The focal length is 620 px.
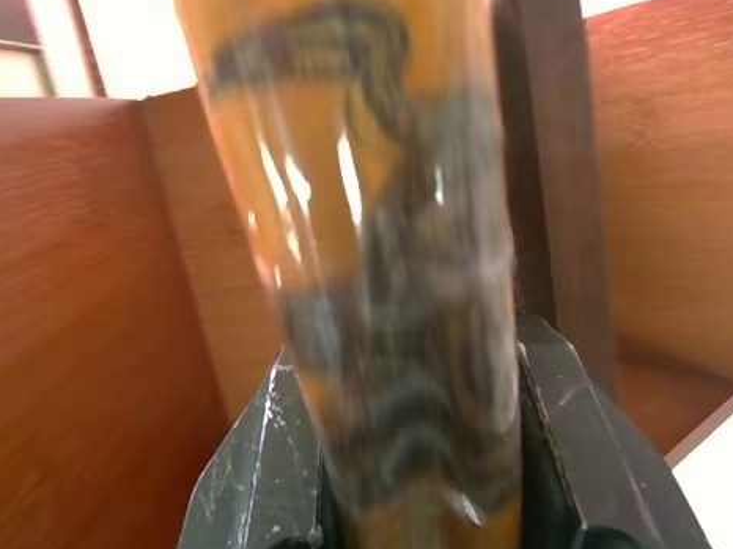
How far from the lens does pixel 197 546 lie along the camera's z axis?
0.060 metres

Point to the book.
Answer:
[379, 241]

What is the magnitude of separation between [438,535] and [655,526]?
21mm

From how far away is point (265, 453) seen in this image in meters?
0.067

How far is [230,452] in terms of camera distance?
0.231ft

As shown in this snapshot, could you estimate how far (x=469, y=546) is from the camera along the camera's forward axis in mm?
60

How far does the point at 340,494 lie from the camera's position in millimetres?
60

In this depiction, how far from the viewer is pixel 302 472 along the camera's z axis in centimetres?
6.2

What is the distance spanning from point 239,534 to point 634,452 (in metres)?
0.043

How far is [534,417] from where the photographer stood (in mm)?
67

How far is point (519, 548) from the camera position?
0.064 m

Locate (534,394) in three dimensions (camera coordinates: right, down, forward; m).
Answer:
(0.019, 0.013, 0.070)

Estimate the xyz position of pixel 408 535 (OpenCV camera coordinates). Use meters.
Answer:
(0.004, 0.025, 0.059)
